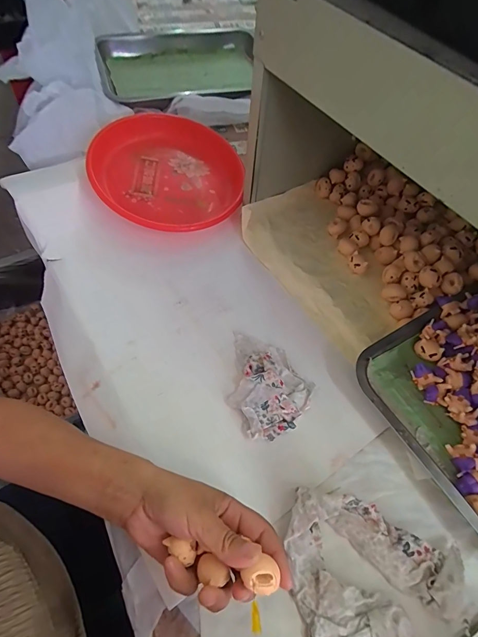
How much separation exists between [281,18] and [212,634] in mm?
554

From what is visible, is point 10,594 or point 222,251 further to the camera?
point 222,251

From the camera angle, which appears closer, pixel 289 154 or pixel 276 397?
pixel 276 397

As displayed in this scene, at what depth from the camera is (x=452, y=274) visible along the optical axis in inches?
17.77

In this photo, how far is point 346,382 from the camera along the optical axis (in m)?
0.405

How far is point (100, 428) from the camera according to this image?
0.375 m

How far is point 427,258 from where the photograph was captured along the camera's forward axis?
468mm

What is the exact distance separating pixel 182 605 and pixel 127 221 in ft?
1.526

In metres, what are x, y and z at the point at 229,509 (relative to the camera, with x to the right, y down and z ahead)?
(-0.009, 0.170, 0.297)

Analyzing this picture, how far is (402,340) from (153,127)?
1.704 feet

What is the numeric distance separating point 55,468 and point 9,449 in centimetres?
5.2

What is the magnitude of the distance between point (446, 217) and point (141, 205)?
0.459 meters

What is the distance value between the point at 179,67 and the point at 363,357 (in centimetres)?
78.3

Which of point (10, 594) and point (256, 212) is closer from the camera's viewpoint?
point (10, 594)

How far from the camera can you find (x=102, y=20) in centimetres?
61.1

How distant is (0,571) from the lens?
0.314 m

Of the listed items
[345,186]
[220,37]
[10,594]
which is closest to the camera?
[10,594]

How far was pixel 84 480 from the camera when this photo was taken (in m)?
0.303

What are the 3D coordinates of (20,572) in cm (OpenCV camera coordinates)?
(-21.2, 24.7, 32.0)

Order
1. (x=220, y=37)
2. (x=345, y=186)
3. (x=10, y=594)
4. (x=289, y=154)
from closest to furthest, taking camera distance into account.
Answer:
(x=10, y=594)
(x=289, y=154)
(x=345, y=186)
(x=220, y=37)

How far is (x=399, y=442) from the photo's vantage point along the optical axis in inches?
14.85

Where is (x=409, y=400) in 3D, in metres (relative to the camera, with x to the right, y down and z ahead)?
(0.196, 0.096, 0.393)

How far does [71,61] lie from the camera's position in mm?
653
